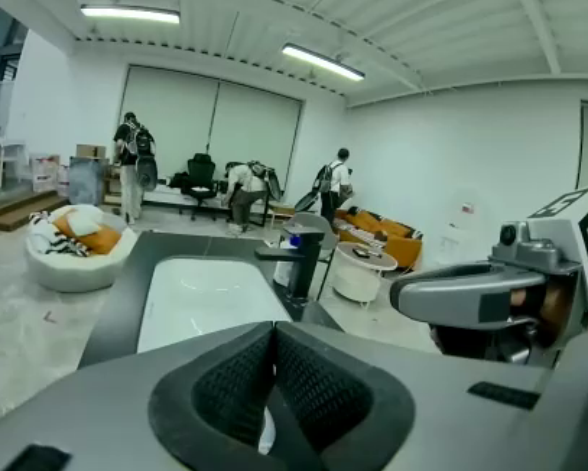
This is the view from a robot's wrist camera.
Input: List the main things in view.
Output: People, backpacks, office chair, orange sofa, round table, cushions, boxes, gripper
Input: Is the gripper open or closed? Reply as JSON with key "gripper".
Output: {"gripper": "closed"}
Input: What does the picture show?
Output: A robot's gripper is in the foreground of a white-walled room where three people stand or bend near the far side among chairs, a sofa and boxes.
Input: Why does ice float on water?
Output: Ice is less dense than liquid water because water expands when it freezes.
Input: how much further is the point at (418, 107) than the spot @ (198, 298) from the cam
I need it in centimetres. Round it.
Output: 248 cm
